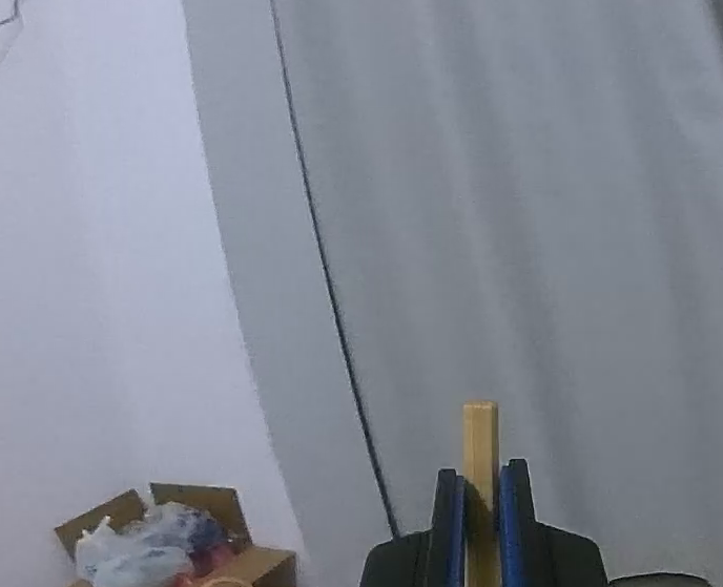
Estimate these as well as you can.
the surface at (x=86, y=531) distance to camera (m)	1.41
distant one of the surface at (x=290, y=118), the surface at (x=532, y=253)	surface at (x=290, y=118)
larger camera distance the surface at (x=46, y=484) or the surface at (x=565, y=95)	surface at (x=46, y=484)
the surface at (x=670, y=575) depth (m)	1.25
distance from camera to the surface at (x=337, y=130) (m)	1.47
